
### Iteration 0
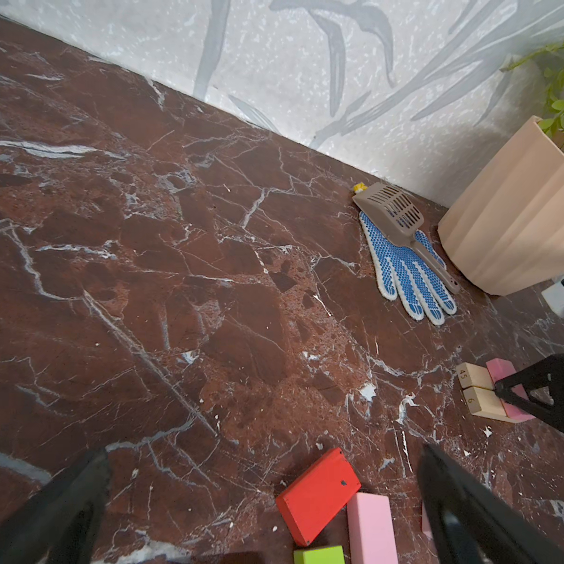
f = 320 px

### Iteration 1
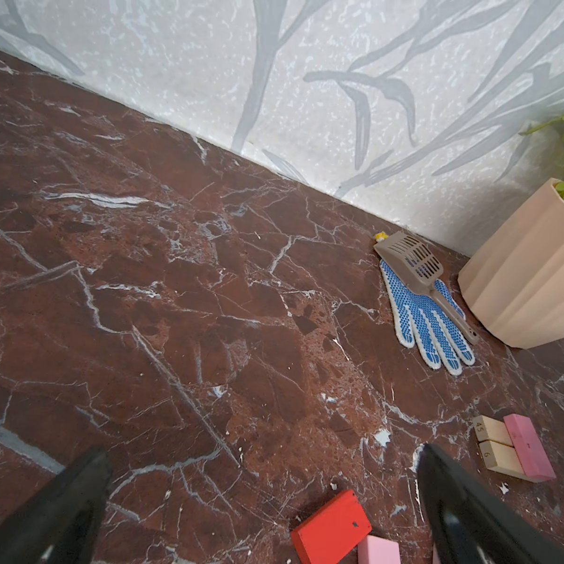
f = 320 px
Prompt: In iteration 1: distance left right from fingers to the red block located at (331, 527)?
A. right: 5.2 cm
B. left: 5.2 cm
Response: A

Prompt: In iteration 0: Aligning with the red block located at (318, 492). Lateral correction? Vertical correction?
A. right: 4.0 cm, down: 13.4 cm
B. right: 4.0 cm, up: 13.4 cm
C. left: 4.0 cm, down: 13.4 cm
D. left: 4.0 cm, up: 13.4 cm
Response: A

